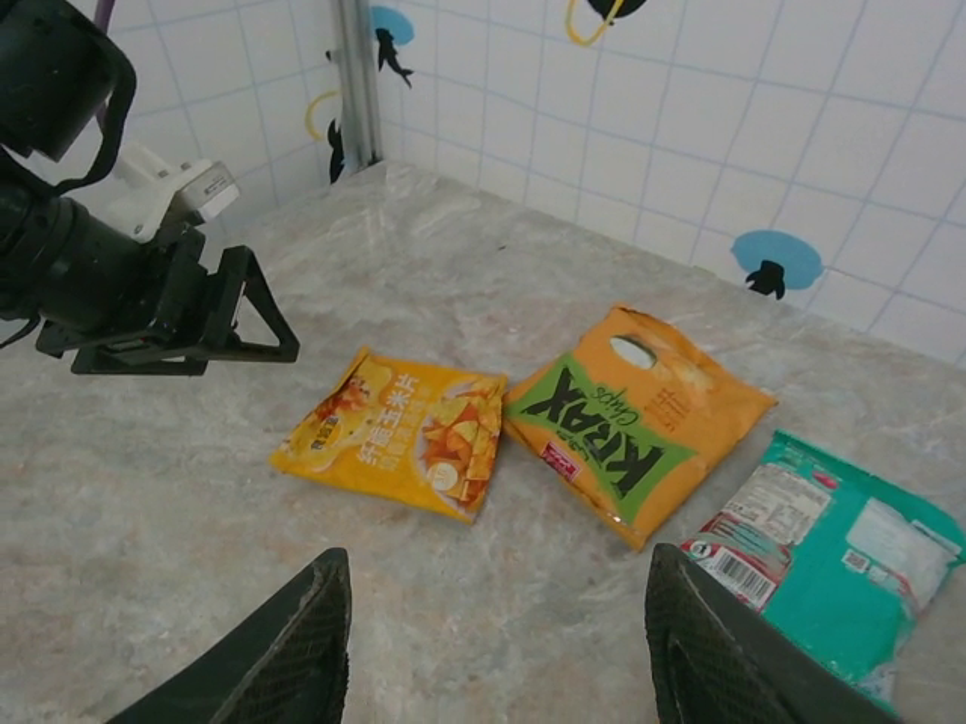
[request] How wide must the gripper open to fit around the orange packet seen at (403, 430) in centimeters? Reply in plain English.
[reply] roughly 13.8 cm
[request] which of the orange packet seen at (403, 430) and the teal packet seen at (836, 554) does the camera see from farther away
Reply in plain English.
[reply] I'd go with the orange packet.
